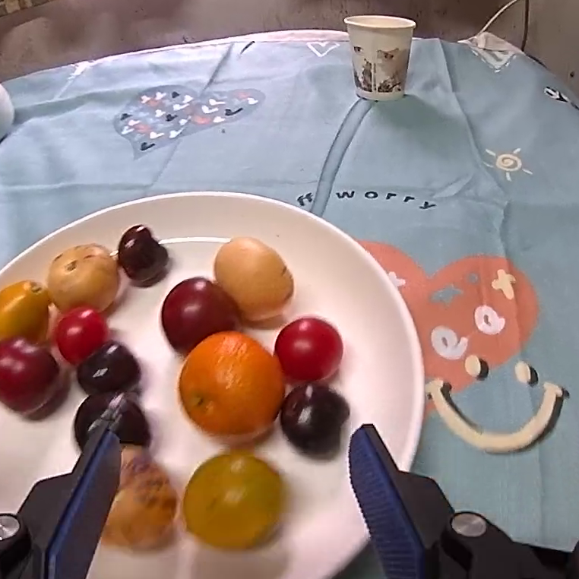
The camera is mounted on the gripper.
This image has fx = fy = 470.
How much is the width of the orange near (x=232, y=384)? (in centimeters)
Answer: About 4.3 cm.
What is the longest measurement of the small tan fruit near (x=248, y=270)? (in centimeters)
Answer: About 4.4 cm.
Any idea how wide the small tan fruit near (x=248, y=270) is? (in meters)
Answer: About 0.031 m.
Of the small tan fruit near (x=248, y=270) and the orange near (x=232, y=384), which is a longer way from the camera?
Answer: The small tan fruit.
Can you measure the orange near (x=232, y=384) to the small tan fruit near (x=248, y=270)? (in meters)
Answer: About 0.066 m.
